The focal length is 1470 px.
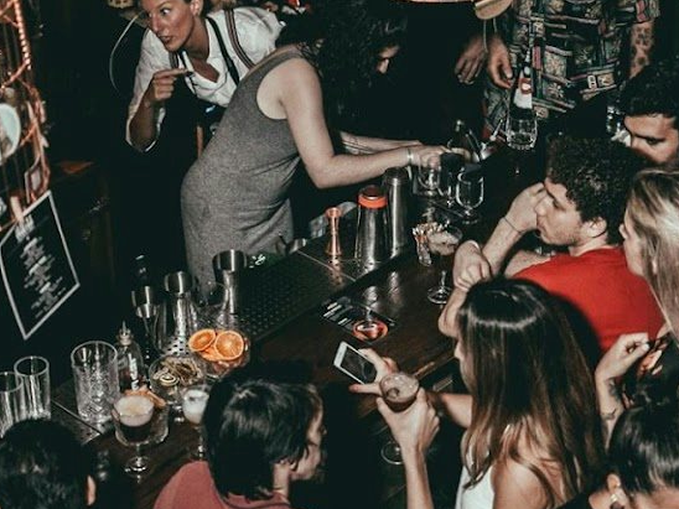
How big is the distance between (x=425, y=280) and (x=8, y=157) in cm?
233

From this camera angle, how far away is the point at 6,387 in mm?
3988

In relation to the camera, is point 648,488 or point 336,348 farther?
point 336,348

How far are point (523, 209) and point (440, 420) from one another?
2.55 ft

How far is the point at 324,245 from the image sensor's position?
4977 mm

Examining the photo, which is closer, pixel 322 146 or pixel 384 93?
pixel 322 146

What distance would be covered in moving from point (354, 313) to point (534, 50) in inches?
89.1

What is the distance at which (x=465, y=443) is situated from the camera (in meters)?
3.73

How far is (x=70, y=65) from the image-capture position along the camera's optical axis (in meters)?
5.70

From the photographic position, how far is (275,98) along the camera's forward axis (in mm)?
4909

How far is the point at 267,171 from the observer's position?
503 cm

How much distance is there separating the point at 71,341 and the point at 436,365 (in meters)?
2.05

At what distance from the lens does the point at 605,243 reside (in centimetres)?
429

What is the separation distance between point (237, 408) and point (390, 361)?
1238mm

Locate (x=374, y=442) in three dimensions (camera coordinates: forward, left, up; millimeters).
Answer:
(4470, -107, -574)

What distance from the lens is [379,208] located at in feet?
15.9

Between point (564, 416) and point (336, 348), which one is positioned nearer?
point (564, 416)

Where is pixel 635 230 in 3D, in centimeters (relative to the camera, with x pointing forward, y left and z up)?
(404, -81, 6)

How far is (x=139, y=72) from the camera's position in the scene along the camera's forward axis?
553cm

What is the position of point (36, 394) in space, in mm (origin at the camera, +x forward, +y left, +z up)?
(4016, 831, -384)

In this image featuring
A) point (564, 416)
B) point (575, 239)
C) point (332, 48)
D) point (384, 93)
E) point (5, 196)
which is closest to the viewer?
point (5, 196)

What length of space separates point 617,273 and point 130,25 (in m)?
2.54

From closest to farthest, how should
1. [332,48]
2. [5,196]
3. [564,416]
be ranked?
1. [5,196]
2. [564,416]
3. [332,48]
